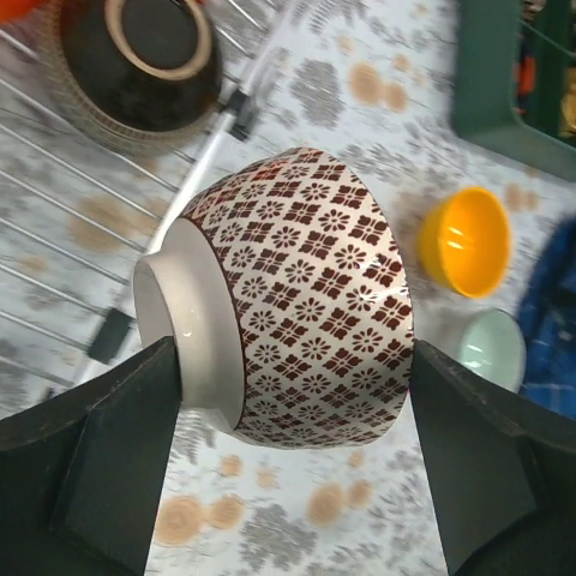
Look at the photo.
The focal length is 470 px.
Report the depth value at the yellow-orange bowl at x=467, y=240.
about 20.1 inches
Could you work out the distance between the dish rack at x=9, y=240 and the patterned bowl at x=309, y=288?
about 10.4 inches
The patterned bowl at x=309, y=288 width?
about 2.6 inches
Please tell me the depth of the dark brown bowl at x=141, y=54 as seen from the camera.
about 9.5 inches
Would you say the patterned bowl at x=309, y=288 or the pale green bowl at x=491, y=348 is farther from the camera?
the pale green bowl
